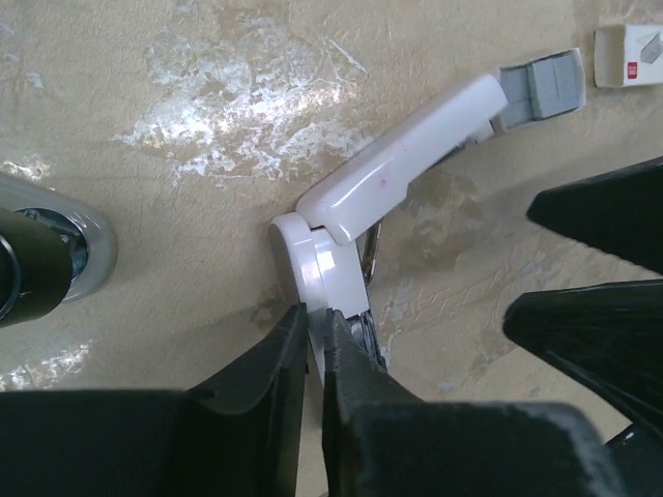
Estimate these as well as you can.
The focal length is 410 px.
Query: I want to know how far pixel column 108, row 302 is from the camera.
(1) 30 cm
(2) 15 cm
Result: 2
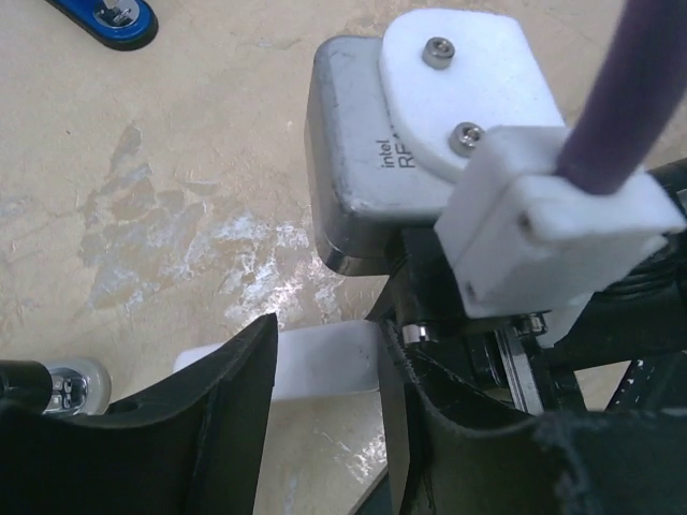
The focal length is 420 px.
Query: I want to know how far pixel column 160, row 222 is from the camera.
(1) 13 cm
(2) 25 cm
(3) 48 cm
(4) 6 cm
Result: 2
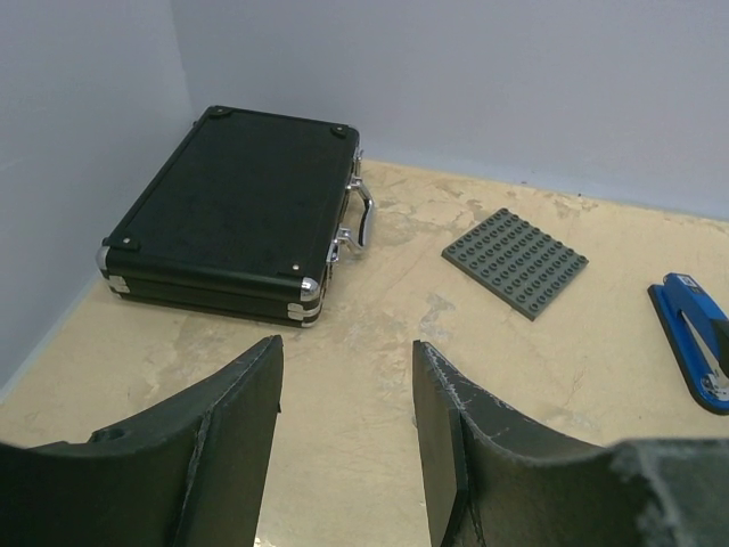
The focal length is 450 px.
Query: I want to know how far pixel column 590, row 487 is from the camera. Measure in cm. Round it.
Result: 4 cm
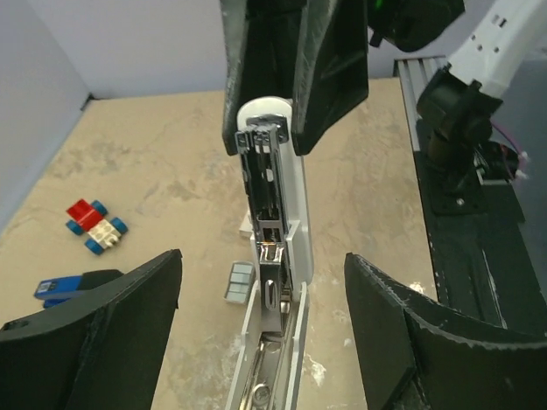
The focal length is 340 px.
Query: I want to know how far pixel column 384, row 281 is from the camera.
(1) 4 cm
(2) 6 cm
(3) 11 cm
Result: 3
